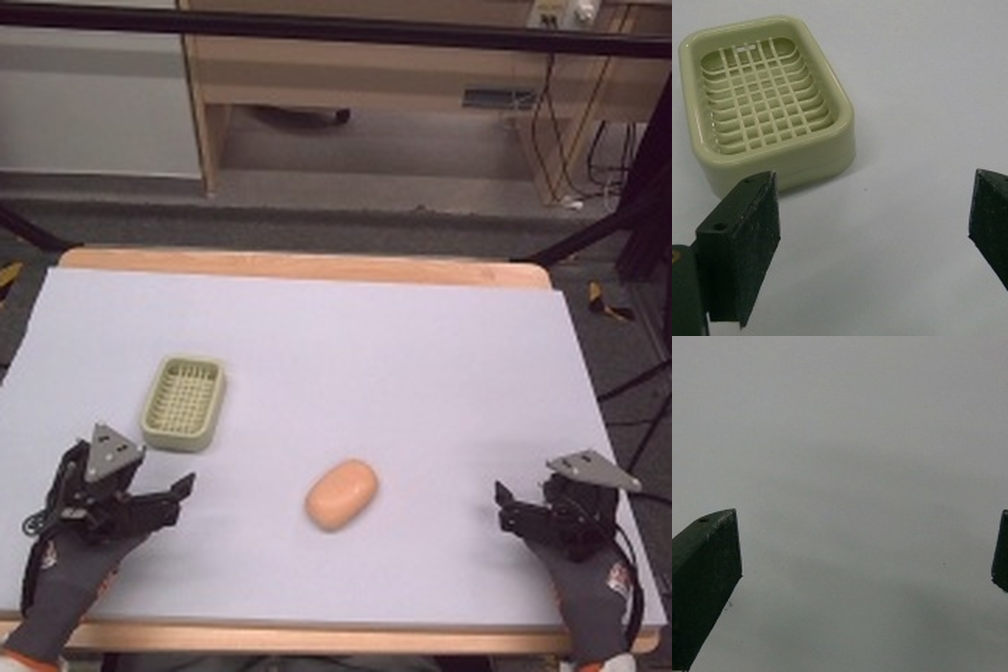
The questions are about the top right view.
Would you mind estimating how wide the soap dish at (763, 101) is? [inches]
3.2 in
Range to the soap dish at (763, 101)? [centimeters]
19.0 cm
